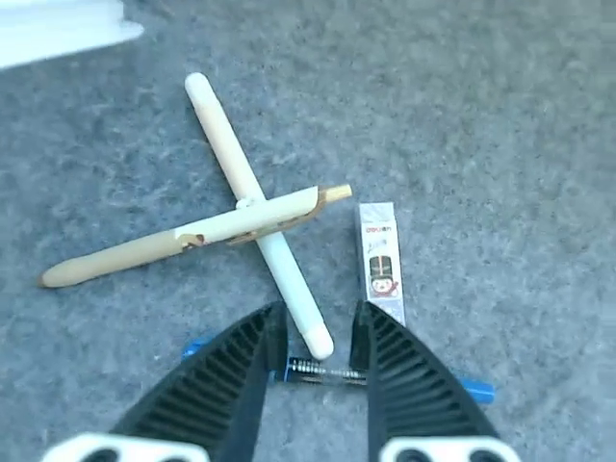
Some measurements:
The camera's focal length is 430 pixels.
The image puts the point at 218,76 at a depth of two hundred ten millimetres.
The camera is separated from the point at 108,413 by one hundred ninety-two millimetres.
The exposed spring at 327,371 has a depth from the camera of one hundred ninety-nine millimetres.
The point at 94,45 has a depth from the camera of two hundred seven millimetres.
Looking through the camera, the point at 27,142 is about one hundred ninety-nine millimetres away.
